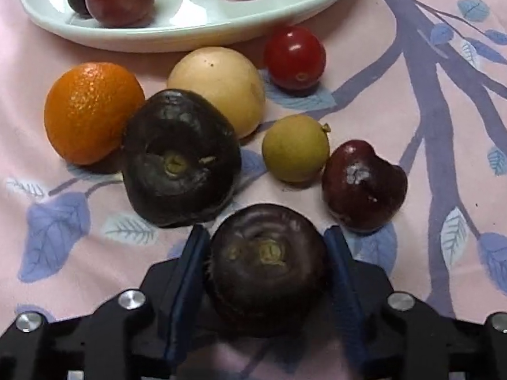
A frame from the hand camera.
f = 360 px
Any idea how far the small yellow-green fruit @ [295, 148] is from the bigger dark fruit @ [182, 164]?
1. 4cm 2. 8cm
1. 4cm
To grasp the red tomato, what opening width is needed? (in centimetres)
3cm.
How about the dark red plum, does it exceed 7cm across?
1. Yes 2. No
2. No
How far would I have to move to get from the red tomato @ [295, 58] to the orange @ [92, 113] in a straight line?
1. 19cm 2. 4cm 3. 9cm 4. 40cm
3. 9cm
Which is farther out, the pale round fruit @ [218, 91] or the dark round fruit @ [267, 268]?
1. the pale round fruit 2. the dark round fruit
1. the pale round fruit
